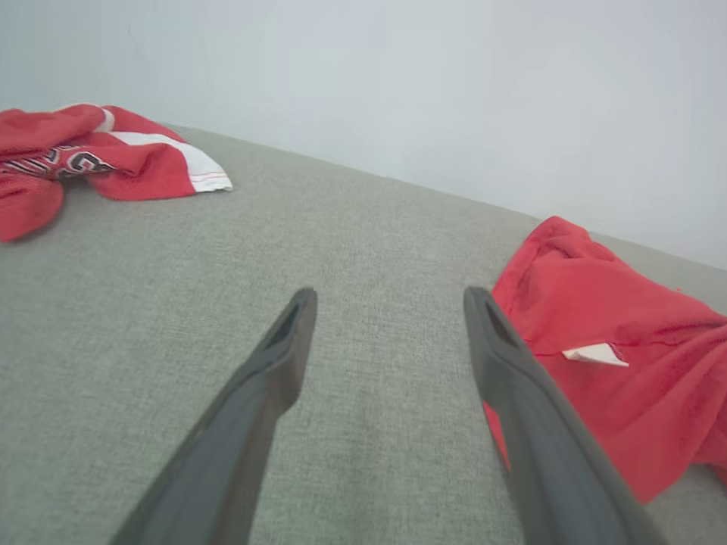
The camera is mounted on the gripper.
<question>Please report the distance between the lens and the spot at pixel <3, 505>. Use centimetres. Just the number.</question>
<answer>13.0</answer>
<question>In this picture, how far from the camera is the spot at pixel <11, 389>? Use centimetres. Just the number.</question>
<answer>16.0</answer>
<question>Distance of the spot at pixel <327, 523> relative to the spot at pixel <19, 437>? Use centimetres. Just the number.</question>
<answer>12.9</answer>
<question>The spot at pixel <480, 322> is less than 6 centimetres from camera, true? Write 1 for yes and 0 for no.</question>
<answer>0</answer>
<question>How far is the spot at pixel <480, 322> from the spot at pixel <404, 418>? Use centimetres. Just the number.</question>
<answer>11.1</answer>
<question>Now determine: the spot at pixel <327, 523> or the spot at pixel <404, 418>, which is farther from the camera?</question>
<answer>spot at pixel <404, 418></answer>
